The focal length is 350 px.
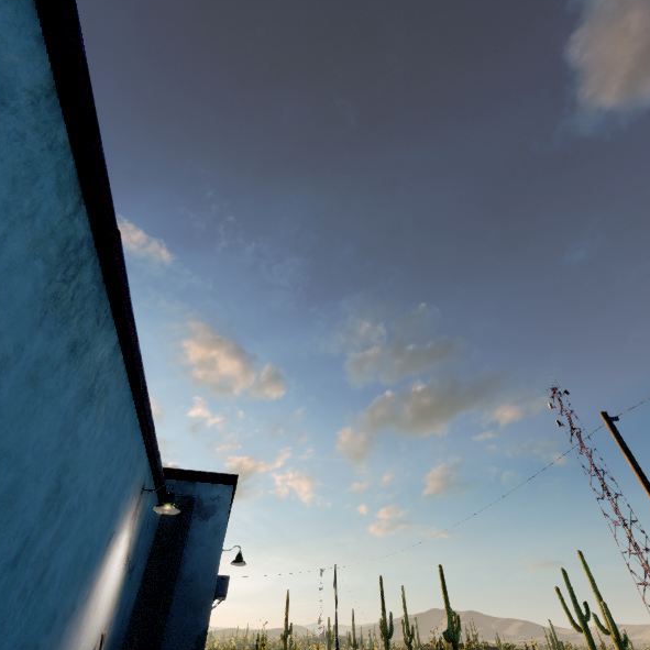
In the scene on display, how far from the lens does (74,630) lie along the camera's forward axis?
169 inches

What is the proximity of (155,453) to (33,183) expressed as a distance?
555 cm

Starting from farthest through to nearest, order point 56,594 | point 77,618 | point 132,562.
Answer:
point 132,562
point 77,618
point 56,594

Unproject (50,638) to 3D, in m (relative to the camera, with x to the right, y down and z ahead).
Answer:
(-2.81, 3.18, 3.64)

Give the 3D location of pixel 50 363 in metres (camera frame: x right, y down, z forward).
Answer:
(-2.10, 0.29, 2.68)

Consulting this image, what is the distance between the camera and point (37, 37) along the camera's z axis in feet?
6.34

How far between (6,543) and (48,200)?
2.47 m

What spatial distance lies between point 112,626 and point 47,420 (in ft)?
18.4

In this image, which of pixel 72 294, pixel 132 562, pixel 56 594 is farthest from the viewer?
pixel 132 562

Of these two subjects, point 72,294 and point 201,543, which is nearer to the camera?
point 72,294

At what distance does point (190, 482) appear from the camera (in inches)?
368

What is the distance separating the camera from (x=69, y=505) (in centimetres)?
350

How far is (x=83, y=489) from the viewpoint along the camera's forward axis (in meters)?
3.75

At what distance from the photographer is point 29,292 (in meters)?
2.28

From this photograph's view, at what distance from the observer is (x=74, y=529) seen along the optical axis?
12.2ft

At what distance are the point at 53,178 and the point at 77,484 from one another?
9.74ft

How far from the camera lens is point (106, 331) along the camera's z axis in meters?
3.56

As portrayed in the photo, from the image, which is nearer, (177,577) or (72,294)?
(72,294)

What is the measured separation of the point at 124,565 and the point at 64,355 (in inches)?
206

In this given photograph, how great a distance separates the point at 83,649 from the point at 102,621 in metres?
0.73

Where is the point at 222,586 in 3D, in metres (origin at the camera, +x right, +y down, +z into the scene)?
(-3.23, 8.15, 11.15)

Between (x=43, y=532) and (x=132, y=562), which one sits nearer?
(x=43, y=532)

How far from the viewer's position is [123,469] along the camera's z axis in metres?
5.01
